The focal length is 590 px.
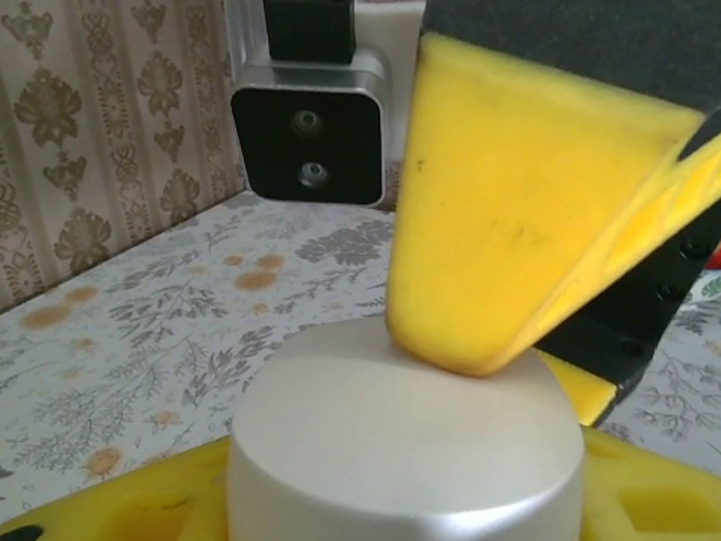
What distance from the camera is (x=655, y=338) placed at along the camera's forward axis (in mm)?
153

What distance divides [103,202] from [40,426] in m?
0.295

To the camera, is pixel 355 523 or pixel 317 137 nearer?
pixel 355 523

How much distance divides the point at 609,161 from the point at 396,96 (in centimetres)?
11.0

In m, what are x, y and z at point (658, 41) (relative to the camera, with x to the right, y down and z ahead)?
(0.035, -0.027, 0.065)

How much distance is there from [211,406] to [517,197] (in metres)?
0.378

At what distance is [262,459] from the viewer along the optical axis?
0.184ft

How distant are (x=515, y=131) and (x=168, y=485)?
5.8 cm

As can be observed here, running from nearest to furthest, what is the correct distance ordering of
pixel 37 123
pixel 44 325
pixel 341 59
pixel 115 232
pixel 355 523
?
pixel 355 523 < pixel 341 59 < pixel 44 325 < pixel 37 123 < pixel 115 232

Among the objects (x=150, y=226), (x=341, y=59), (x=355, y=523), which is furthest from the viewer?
(x=150, y=226)

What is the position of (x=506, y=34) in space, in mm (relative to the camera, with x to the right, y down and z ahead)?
(17, -28, 67)

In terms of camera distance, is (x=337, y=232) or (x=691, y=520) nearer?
(x=691, y=520)

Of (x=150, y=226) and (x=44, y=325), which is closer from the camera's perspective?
(x=44, y=325)

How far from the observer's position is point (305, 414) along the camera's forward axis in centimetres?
6.2

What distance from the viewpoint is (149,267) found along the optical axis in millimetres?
608

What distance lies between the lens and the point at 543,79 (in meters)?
0.063

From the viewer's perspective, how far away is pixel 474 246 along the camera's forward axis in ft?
0.222

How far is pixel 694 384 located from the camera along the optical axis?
0.402m

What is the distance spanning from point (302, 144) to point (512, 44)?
0.102 metres

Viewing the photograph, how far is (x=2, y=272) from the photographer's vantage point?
21.54 inches

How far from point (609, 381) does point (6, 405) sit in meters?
0.416

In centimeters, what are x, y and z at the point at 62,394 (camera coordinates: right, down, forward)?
(-20.8, 8.7, 42.9)

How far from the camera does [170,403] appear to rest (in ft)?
1.363
